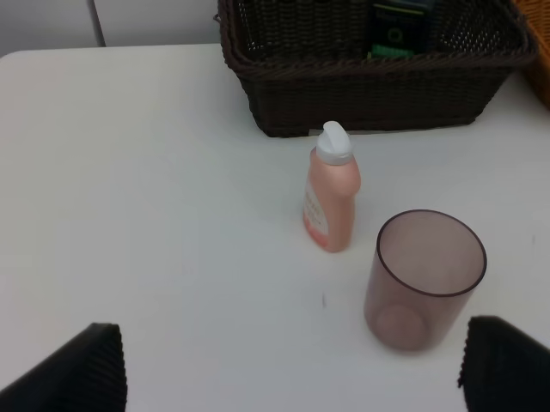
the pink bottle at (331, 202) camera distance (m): 0.419
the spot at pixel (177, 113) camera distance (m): 0.585
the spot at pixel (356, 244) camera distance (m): 0.471
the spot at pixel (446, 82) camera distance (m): 0.505
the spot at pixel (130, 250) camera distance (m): 0.464
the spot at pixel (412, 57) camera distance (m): 0.476
